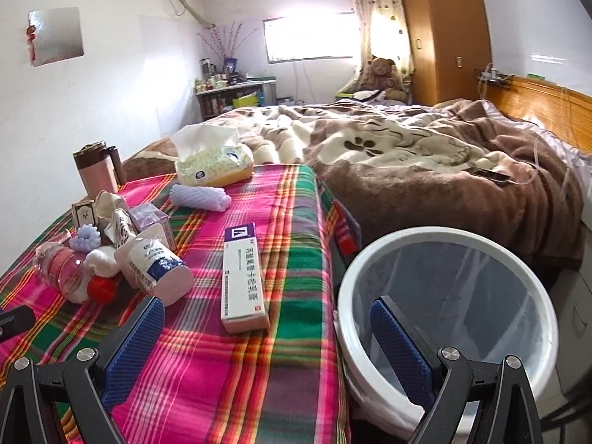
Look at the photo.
With a depth crop keeping only points closer than some threshold, which of the paper cup or the tissue pack could be kept while the other is removed?
the paper cup

Of two statements, 'the paper cup is left of the centre' and 'the paper cup is right of the centre', which is true, the second or the first?
the first

Tapping the white bin at 448,320 on its left edge sends it which way, away from the centre or toward the centre of the image?
away from the centre

Suppose a sheet of paper hides the photo's right half. Would most of the white bin at 448,320 be hidden?
yes

For the paper cup and the tissue pack to be equally far from the camera by moving only the paper cup, should the paper cup go away from the camera or toward the camera?
away from the camera

